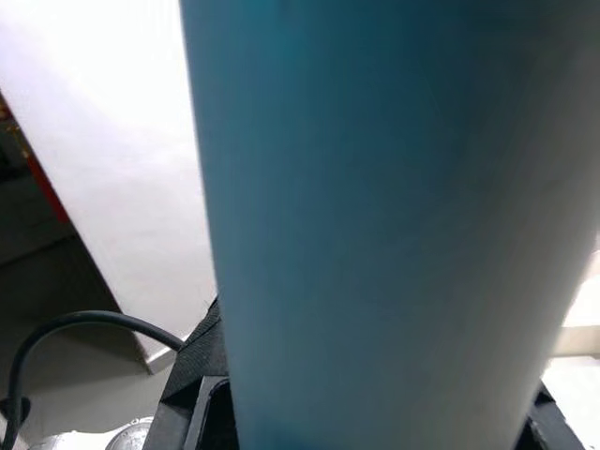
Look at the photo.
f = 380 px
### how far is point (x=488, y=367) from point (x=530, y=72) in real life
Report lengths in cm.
roughly 3.8 cm

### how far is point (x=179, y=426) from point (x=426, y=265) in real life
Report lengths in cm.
roughly 4.7 cm

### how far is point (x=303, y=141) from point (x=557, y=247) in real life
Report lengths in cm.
roughly 3.3 cm

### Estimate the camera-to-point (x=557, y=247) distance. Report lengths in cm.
Roughly 4.6 cm from the viewpoint.

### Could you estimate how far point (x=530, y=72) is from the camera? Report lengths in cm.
It's roughly 3.7 cm from the lens.

